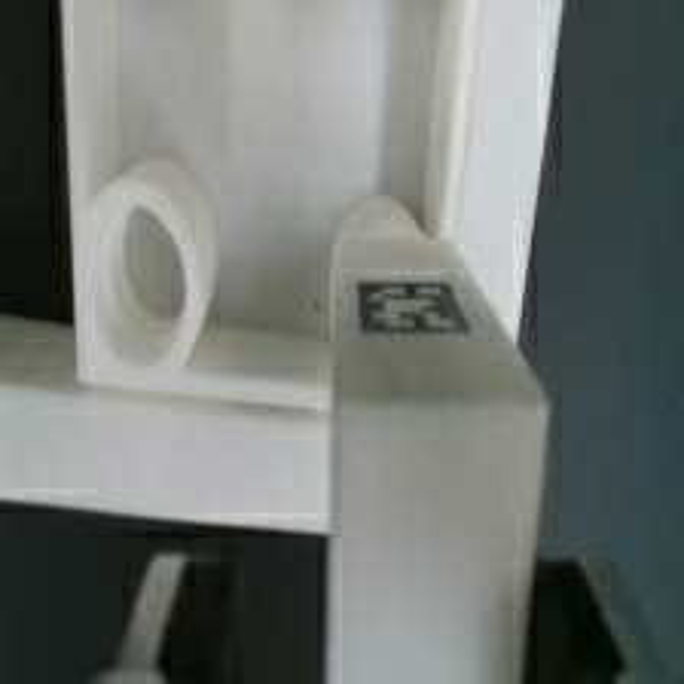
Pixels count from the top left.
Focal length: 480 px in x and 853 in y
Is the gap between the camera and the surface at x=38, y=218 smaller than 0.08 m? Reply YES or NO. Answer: NO
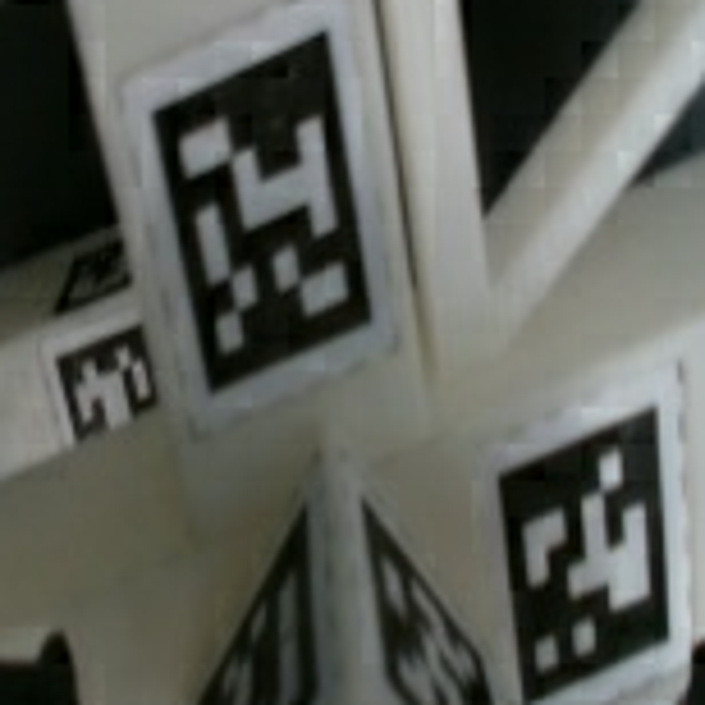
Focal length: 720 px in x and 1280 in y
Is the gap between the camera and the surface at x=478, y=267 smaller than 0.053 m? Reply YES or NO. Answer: NO
